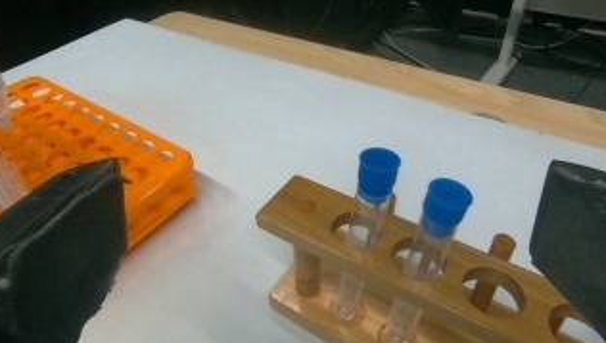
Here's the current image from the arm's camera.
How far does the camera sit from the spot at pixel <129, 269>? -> 28.5cm.
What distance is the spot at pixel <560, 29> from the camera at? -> 188.0cm.
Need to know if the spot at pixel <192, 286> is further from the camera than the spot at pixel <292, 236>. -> Yes.
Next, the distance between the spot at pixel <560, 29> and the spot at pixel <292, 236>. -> 215.3cm.
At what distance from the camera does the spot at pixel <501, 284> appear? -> 17.5cm.
